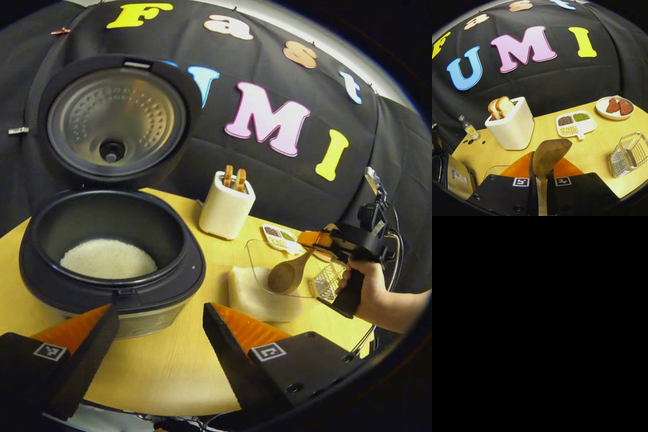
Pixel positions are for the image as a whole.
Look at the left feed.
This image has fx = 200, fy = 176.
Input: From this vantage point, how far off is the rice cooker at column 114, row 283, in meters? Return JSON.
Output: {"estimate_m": 0.14}
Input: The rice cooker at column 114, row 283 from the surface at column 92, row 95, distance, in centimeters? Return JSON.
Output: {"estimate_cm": 26}
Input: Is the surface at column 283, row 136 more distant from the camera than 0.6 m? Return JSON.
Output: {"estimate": true}
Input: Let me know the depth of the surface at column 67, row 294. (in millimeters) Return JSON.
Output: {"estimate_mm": 114}
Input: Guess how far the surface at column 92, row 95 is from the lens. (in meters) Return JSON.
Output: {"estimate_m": 0.16}
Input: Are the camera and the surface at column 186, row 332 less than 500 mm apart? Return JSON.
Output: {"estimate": true}
